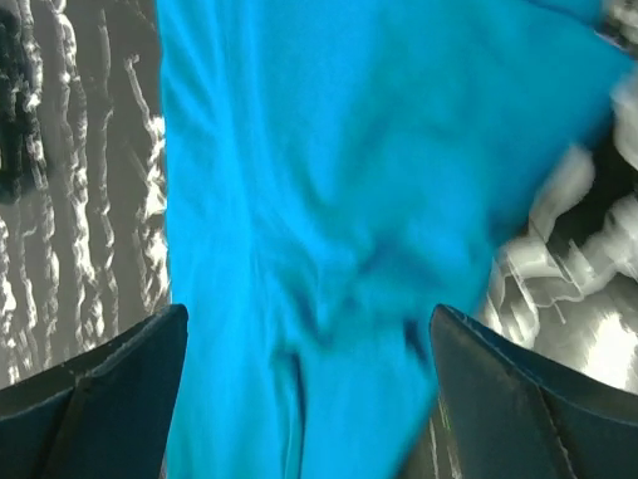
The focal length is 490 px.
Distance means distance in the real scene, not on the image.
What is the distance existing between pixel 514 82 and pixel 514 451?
13.4cm

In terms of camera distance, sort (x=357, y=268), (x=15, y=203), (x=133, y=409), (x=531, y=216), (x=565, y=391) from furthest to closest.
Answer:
(x=15, y=203) → (x=357, y=268) → (x=531, y=216) → (x=133, y=409) → (x=565, y=391)

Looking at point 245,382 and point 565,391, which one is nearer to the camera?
point 565,391

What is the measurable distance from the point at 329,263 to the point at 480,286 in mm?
73

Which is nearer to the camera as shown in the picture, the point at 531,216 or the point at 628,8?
the point at 628,8

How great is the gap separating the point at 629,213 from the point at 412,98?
89mm

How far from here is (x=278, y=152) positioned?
0.803 ft

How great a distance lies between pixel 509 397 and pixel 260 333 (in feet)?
0.67

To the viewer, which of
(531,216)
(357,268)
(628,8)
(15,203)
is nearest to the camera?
(628,8)

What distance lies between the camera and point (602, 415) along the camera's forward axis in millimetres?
68

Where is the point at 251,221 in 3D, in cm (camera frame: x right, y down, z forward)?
(-3.7, -0.9, 26.8)

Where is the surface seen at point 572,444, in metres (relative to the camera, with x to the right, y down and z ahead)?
(0.036, 0.029, 0.069)

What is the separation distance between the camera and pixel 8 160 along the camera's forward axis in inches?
17.38

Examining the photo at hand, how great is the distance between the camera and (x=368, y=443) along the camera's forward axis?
251mm

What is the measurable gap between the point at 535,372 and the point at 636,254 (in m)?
0.10

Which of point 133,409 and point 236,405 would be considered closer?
point 133,409

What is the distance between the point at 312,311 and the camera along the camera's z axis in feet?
0.83

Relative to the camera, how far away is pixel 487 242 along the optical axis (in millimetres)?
195

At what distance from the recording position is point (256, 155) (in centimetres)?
25.5

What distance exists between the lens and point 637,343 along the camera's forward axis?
172 millimetres

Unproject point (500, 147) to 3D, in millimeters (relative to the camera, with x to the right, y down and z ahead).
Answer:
(67, -34, 184)

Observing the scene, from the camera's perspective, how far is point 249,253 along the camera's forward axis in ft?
0.90

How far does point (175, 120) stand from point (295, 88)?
0.307 ft
